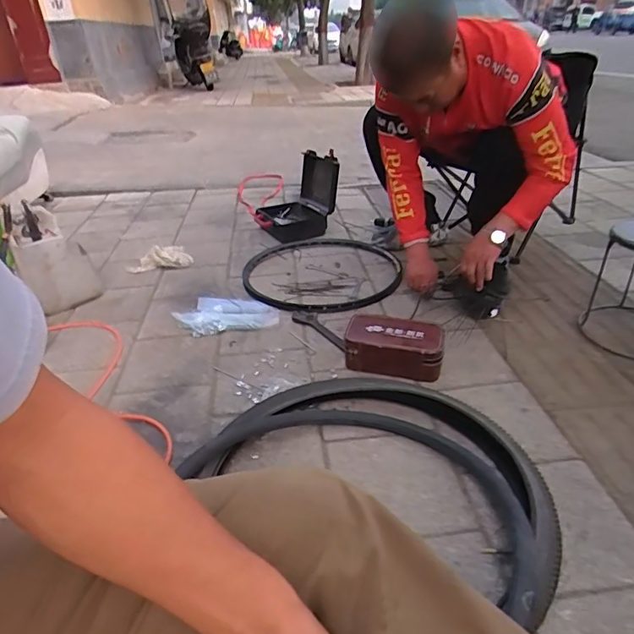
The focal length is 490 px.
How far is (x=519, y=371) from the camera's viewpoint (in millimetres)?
1185

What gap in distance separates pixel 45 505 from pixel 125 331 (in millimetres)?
1167

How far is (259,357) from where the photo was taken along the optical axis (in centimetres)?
129.9

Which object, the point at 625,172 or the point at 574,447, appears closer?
the point at 574,447

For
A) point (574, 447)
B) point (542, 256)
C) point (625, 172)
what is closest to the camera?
point (574, 447)

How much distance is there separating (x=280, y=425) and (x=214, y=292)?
67.7 cm

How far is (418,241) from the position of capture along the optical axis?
1428 mm

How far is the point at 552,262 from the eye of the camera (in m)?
1.72

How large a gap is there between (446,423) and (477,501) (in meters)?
0.19

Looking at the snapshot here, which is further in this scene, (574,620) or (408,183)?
(408,183)

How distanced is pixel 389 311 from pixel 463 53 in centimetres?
69.3

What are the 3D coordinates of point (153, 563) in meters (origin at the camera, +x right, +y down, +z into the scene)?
(-0.118, 0.178, 0.353)

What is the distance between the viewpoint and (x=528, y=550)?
0.72 metres

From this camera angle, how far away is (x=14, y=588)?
0.36 metres

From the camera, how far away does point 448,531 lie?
0.83 m

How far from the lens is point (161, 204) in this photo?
8.022ft

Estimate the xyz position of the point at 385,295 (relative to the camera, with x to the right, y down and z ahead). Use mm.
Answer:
(213, -67, 1521)

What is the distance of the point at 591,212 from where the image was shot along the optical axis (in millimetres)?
2199

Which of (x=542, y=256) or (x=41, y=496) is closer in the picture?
(x=41, y=496)

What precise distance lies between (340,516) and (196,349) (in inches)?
37.77

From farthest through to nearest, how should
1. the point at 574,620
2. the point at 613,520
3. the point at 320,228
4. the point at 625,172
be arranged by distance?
the point at 625,172 → the point at 320,228 → the point at 613,520 → the point at 574,620

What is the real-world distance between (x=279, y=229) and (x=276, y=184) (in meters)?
0.72

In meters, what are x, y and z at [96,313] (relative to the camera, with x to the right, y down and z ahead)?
(-0.690, -0.012, 1.527)
